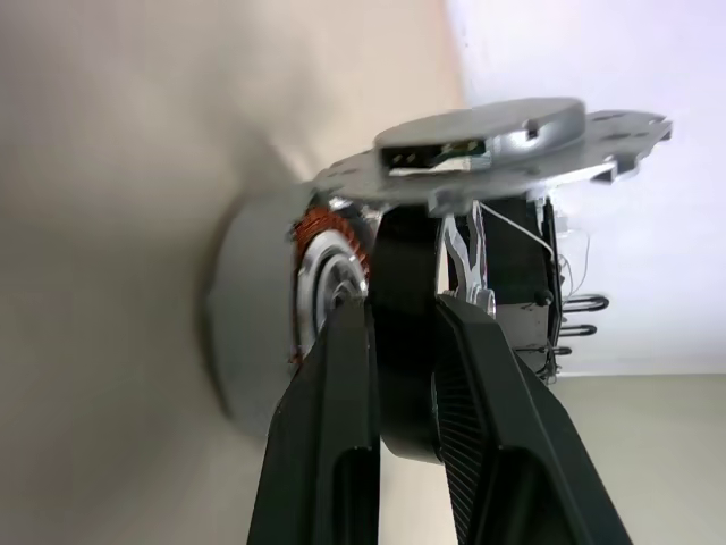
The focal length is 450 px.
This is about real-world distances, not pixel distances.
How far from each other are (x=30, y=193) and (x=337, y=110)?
0.485ft

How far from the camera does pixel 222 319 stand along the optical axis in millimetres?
112

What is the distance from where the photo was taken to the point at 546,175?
7.9 cm

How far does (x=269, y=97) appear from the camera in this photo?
0.506 feet

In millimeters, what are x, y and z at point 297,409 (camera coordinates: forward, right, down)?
(65, -9, 20)

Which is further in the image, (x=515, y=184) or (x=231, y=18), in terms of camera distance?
(x=231, y=18)

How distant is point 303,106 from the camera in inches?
6.94

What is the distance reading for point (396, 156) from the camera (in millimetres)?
101

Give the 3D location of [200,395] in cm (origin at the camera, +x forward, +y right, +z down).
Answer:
(11.4, -4.1, 3.1)

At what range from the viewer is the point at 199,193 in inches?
4.66

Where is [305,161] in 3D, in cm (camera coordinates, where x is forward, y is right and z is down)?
(17.5, -2.2, -4.4)

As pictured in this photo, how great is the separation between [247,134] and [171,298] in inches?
2.40

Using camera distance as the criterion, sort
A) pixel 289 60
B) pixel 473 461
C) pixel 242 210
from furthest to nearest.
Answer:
pixel 289 60
pixel 242 210
pixel 473 461

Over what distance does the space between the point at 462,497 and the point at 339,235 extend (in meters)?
0.10

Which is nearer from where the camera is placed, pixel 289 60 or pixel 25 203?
pixel 25 203

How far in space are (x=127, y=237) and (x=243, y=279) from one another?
2.8 cm

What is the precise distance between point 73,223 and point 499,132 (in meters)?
0.09

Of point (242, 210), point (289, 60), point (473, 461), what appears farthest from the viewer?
point (289, 60)

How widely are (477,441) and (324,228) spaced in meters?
0.09

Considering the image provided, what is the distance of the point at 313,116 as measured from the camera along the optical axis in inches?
7.22

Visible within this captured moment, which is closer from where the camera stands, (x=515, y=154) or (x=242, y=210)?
(x=515, y=154)

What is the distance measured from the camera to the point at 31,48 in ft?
0.27

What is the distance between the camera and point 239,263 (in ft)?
0.37
